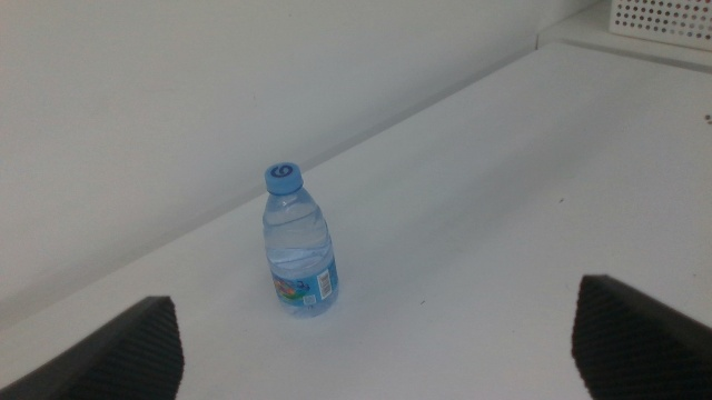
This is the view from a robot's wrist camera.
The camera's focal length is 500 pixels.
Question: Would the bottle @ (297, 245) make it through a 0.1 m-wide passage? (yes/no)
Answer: Yes.

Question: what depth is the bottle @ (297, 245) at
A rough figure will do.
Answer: Approximately 18 in.

